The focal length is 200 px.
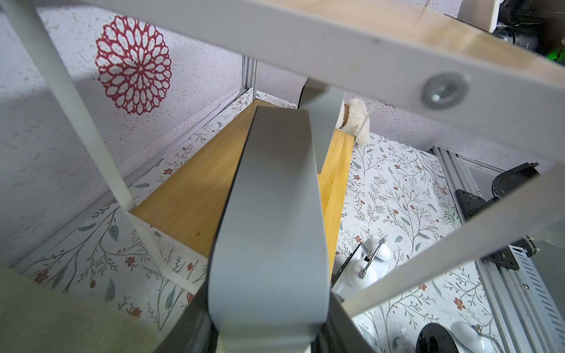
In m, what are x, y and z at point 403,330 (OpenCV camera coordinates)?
(0.210, 0.226, 0.305)

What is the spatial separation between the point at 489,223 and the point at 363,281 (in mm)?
230

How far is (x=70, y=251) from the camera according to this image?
307 millimetres

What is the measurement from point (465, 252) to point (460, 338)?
0.275 meters

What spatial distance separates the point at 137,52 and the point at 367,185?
0.560m

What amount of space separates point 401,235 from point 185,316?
0.478 meters

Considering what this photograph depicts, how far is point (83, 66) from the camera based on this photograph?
0.288 meters

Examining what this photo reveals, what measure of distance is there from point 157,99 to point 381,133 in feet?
2.444

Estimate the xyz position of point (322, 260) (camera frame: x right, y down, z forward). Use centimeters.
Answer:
(1.9, 2.8, 6.8)

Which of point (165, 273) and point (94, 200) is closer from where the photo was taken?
point (165, 273)

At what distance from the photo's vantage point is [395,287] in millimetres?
90

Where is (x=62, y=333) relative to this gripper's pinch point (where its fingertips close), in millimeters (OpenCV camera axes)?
(-171, 73, 68)

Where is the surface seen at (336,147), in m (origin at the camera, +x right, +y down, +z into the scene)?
(0.110, -0.041, 0.319)

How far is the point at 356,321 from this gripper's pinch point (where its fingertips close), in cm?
29.5

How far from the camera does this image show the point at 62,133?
0.972ft

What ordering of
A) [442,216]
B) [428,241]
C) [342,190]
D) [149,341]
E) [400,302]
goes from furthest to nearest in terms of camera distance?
[442,216], [428,241], [400,302], [342,190], [149,341]

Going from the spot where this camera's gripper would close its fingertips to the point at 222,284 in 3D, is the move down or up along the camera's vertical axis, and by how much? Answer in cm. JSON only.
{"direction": "up", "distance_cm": 1.7}

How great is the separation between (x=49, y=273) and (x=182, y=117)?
0.365 metres

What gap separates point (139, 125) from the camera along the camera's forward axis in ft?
1.341

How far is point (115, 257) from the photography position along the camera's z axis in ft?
1.020

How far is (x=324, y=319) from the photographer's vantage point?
6.5 centimetres

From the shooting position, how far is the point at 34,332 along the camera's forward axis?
0.159 m

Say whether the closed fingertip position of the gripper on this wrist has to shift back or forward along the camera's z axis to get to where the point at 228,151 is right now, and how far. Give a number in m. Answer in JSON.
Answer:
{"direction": "forward", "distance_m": 0.165}

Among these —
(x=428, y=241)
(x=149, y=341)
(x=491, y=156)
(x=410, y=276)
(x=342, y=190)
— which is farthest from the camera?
(x=491, y=156)

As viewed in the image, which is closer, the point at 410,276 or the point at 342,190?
the point at 410,276

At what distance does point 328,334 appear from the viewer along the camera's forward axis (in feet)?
0.210

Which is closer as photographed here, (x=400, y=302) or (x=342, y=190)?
(x=342, y=190)
